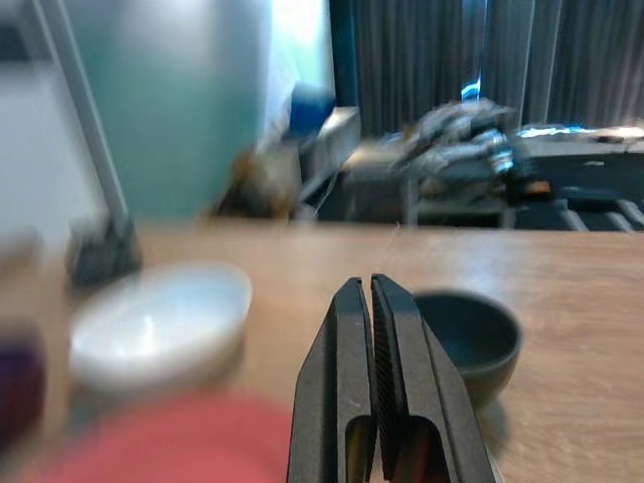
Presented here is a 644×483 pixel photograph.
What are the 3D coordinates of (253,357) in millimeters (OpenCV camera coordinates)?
(-65, 114, 371)

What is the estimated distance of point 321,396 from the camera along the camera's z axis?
2.70 inches

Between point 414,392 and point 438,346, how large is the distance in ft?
0.04

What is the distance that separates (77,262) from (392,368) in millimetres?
591

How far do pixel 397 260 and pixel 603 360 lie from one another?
24.8 centimetres

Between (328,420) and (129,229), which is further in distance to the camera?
(129,229)

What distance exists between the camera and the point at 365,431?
0.07 meters

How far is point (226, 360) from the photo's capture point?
35.9cm

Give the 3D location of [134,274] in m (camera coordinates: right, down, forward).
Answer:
(-0.264, 0.057, 0.565)

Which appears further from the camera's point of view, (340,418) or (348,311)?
(348,311)

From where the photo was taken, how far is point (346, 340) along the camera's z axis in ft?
0.26

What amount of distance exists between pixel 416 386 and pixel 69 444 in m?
0.34

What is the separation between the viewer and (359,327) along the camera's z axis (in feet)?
0.27

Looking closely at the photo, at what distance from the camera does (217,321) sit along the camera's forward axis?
1.352 feet

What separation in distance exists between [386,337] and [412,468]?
2.3 cm

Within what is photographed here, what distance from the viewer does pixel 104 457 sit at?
10.35 inches

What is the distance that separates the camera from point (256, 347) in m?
0.38

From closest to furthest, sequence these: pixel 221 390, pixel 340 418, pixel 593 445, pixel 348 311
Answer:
pixel 340 418, pixel 348 311, pixel 593 445, pixel 221 390

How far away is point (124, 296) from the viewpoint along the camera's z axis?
397 mm

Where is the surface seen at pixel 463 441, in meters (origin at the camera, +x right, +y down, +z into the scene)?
(0.021, 0.032, 0.062)

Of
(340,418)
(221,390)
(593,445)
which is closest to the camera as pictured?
(340,418)

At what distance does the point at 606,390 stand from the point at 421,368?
30.4 centimetres
